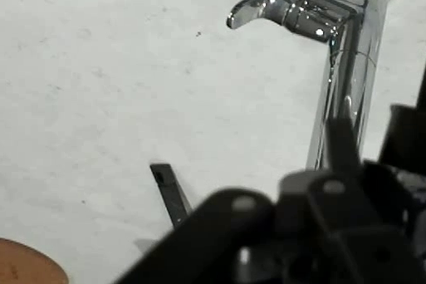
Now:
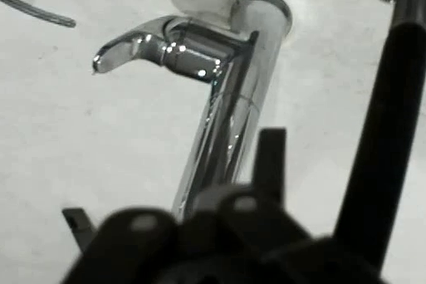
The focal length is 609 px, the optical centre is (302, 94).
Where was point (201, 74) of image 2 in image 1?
[318, 33]
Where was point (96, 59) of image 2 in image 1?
[230, 16]
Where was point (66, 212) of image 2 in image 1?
[154, 167]
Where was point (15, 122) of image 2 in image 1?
[116, 80]
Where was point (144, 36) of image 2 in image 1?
out of view
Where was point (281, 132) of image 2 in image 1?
moved
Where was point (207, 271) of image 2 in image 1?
on the gripper
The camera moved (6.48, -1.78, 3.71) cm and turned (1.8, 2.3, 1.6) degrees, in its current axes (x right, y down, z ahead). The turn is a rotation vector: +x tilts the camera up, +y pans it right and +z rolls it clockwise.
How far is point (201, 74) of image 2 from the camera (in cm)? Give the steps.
In image 1: (318, 33)
Lens distortion: small
Corrected for the turn = (318, 33) rotated by (-1.8, -2.3, -1.6) degrees = (292, 52)
Shift in x = 292 − 201 = 91 px
Pixels from centre = 292 − 302 = -10 px
Depth = (focal length × move right − pixels from centre × move ahead) ÷ shift = (609 × 6.48 − (-10) × 3.71) ÷ 91 = (3946.32 − (-37.1)) ÷ 91 = 3983.42 ÷ 91 = 43.8 cm
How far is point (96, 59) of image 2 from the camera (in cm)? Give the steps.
In image 1: (230, 16)
Lens distortion: small
Corrected for the turn = (230, 16) rotated by (-1.8, -2.3, -1.6) degrees = (203, 37)
Shift in x = 203 − 96 = 107 px
Pixels from centre = 203 − 302 = -99 px
Depth = (focal length × move right − pixels from centre × move ahead) ÷ shift = (609 × 6.48 − (-99) × 3.71) ÷ 107 = (3946.32 − (-367.29)) ÷ 107 = 4313.61 ÷ 107 = 40.3 cm
